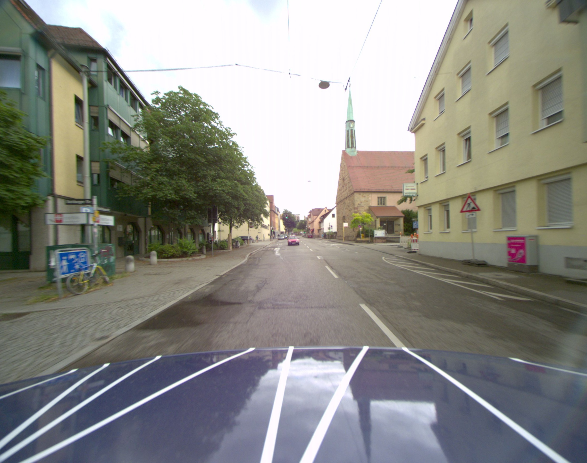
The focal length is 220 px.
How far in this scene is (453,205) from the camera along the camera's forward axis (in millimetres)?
10957

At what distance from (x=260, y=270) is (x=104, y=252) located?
6061 millimetres

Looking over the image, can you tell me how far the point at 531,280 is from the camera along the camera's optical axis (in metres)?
6.96

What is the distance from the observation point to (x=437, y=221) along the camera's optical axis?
12215mm

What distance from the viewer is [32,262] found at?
9660mm

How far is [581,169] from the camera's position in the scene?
19.4 ft

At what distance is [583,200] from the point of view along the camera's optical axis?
5973 mm

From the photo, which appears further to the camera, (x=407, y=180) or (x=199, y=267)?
(x=407, y=180)

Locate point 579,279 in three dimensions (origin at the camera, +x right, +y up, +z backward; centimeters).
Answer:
(780, -131, -606)

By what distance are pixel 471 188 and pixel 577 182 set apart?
3.57m

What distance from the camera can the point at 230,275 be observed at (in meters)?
9.56

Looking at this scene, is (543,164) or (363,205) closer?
(543,164)

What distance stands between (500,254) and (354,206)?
32.3 metres

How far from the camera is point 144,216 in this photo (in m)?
17.4

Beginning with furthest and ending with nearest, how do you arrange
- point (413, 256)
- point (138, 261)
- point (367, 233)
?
1. point (367, 233)
2. point (413, 256)
3. point (138, 261)

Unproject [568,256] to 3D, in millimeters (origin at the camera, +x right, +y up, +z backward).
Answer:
(7805, -707, -6313)

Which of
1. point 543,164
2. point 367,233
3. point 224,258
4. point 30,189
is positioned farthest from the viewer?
point 367,233

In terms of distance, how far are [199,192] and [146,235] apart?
854cm

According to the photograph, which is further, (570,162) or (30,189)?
(30,189)

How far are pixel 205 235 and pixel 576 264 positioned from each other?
34.3m

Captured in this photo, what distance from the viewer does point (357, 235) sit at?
39.8 meters

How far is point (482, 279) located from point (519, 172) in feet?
12.5

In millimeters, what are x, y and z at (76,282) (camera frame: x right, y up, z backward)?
(-6229, -1479, -6269)
